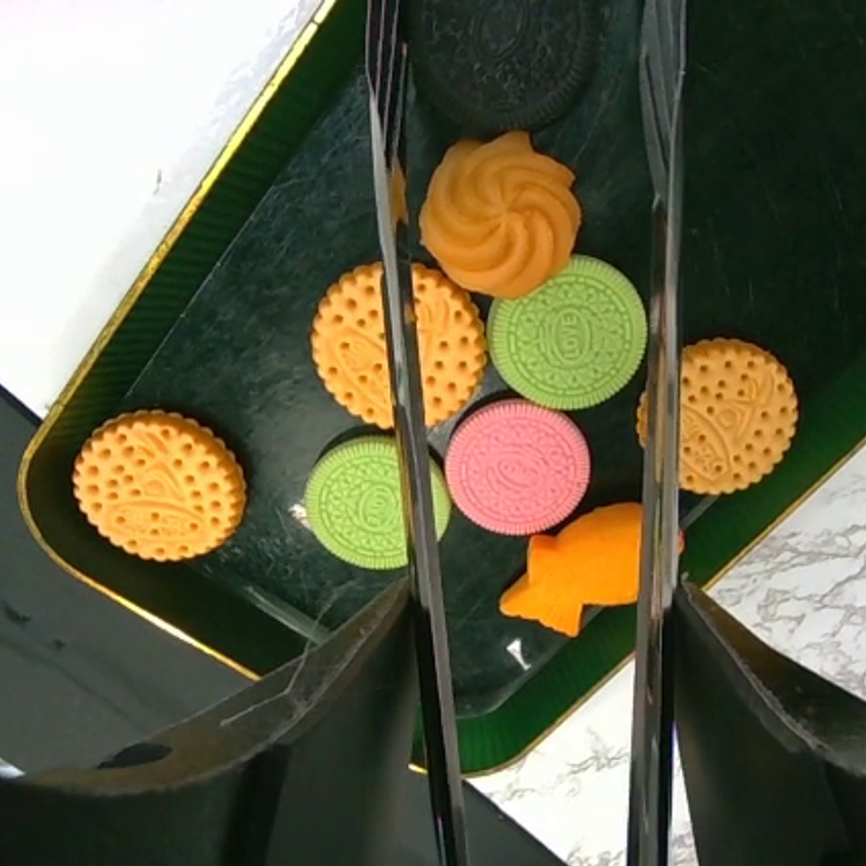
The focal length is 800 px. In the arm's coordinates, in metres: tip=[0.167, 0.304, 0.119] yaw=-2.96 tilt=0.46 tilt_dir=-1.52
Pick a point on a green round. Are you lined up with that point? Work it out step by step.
Green round: pixel (570, 333)
Where the gripper would land: (522, 430)
Offset right in the image ≈ 0.014 m
Offset up in the image ≈ 0.030 m
Image right, in the arm's axes = (cos(yaw), sin(yaw)) = (cos(-2.96), sin(-2.96)) = (-0.984, -0.181)
Image up, in the arm's axes = (-sin(yaw), cos(yaw)) = (0.181, -0.984)
Move = offset right × image right + offset up × image up = 0.014 × (-0.984, -0.181) + 0.030 × (0.181, -0.984) = (-0.008, -0.032) m
Target = tip + move = (0.167, 0.304) + (-0.008, -0.032) = (0.159, 0.272) m
Length of the move = √((-0.008)² + (-0.032)²) = 0.033 m
Lined up (within 0.02 m)? 0.033 ≥ 0.02, so no
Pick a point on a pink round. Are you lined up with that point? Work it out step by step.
Pink round: pixel (517, 464)
Where the gripper would land: (522, 430)
Offset right in the image ≈ -0.002 m
Offset up in the image ≈ -0.011 m
Image right, in the arm's axes = (cos(yaw), sin(yaw)) = (cos(-2.96), sin(-2.96)) = (-0.984, -0.181)
Image up, in the arm's axes = (-sin(yaw), cos(yaw)) = (0.181, -0.984)
Move = offset right × image right + offset up × image up = -0.002 × (-0.984, -0.181) + (-0.011) × (0.181, -0.984) = (0.000, 0.011) m
Target = tip + move = (0.167, 0.304) + (0.000, 0.011) = (0.167, 0.315) m
Length of the move = √(0.000² + 0.011²) = 0.011 m
Lined up (within 0.02 m)? 0.011 < 0.02, so yes
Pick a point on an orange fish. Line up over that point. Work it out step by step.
Orange fish: pixel (585, 566)
Where the gripper would land: (522, 430)
Offset right in the image ≈ 0.019 m
Offset up in the image ≈ -0.043 m
Image right, in the arm's axes = (cos(yaw), sin(yaw)) = (cos(-2.96), sin(-2.96)) = (-0.984, -0.181)
Image up, in the arm's axes = (-sin(yaw), cos(yaw)) = (0.181, -0.984)
Move = offset right × image right + offset up × image up = 0.019 × (-0.984, -0.181) + (-0.043) × (0.181, -0.984) = (-0.026, 0.039) m
Target = tip + move = (0.167, 0.304) + (-0.026, 0.039) = (0.141, 0.343) m
Length of the move = √((-0.026)² + 0.039²) = 0.047 m
Lined up before moving (within 0.02 m)? 0.047 ≥ 0.02, so no
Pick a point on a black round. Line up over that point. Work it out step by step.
Black round: pixel (507, 50)
Where the gripper would land: (522, 430)
Offset right in the image ≈ -0.002 m
Offset up in the image ≈ 0.100 m
Image right, in the arm's axes = (cos(yaw), sin(yaw)) = (cos(-2.96), sin(-2.96)) = (-0.984, -0.181)
Image up, in the arm's axes = (-sin(yaw), cos(yaw)) = (0.181, -0.984)
Move = offset right × image right + offset up × image up = -0.002 × (-0.984, -0.181) + 0.100 × (0.181, -0.984) = (0.020, -0.098) m
Target = tip + move = (0.167, 0.304) + (0.020, -0.098) = (0.187, 0.206) m
Length of the move = √(0.020² + (-0.098)²) = 0.100 m
Lined up before moving (within 0.02 m)? 0.100 ≥ 0.02, so no
